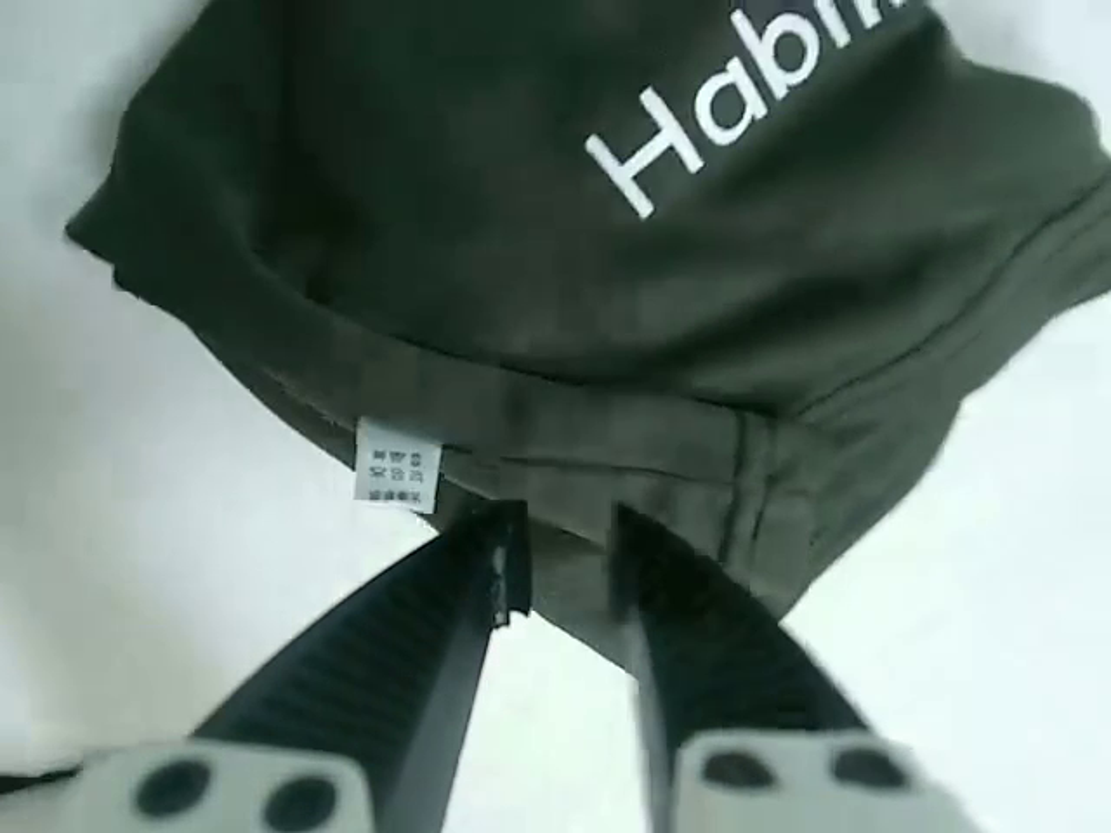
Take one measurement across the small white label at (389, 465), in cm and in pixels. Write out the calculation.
Actual size ≈ 1.6 cm
Edge pixels: (357, 458), (438, 476)
Size in the image = √((438 - 357)² + (476 - 458)²) = 83 px
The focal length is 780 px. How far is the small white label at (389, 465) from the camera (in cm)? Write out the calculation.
Distance from the camera = focal length · actual size / size in the image = 780 · 1.6 / 83 = 15.0 cm
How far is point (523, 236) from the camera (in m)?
0.15
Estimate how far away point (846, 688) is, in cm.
22.1
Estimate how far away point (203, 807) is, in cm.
6.8
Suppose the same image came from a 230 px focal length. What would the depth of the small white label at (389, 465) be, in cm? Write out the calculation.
Distance from the camera = focal length · actual size / size in the image = 230 · 1.6 / 83 = 4.4 cm
